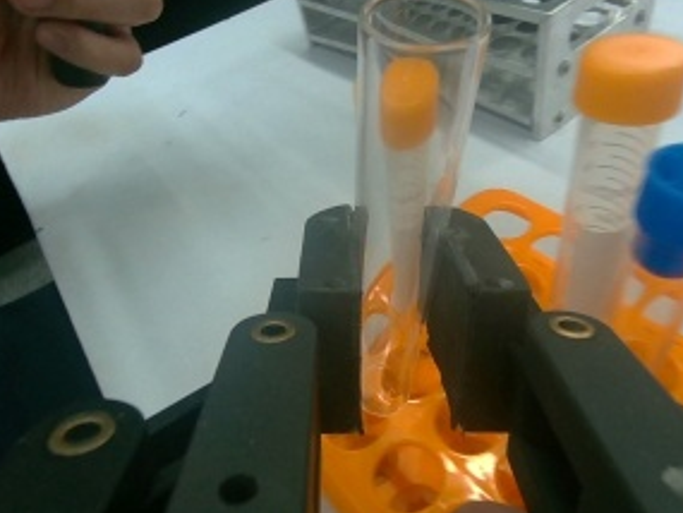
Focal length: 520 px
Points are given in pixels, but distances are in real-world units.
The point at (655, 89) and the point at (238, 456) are 0.10 metres apart.
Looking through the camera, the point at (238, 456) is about 0.05 metres away.
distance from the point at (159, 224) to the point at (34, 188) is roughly 0.13 metres
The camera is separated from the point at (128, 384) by 0.24 metres.
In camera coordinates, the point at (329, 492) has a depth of 0.14 metres.
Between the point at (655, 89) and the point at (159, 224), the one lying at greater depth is the point at (159, 224).
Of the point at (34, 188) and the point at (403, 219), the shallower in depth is the point at (403, 219).
